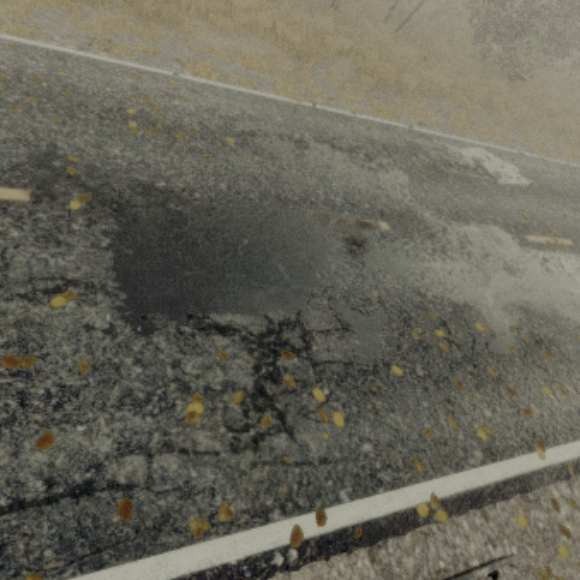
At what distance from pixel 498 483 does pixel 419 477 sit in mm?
1037

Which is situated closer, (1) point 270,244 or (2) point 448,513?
(2) point 448,513

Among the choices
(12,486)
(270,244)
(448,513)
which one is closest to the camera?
(12,486)

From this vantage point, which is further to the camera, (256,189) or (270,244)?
(256,189)

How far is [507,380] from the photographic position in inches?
281

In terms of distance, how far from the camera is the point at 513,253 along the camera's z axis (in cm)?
954

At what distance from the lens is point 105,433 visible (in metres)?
4.47

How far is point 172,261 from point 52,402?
1.96 m

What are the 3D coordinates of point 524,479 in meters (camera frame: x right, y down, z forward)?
(2.52, 1.98, 6.25)

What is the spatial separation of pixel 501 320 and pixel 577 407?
1420 mm

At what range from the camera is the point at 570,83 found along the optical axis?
23.8 metres

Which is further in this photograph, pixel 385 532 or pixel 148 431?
pixel 385 532

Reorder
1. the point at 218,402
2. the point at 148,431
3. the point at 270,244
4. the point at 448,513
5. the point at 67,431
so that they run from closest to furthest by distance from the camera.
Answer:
the point at 67,431, the point at 148,431, the point at 218,402, the point at 448,513, the point at 270,244

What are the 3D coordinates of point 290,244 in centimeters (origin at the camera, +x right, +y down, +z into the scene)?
(1, -62, 696)

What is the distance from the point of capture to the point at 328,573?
4732 mm

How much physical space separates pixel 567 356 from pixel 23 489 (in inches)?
281

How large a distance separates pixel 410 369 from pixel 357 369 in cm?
76

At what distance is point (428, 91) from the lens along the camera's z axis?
48.2 ft

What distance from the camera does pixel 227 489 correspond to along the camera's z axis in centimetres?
465

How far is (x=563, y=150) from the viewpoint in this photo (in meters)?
16.6

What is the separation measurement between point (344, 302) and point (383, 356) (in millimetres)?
772

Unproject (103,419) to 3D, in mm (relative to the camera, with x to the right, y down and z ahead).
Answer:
(-1465, 979, 4525)

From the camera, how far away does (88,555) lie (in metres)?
3.96
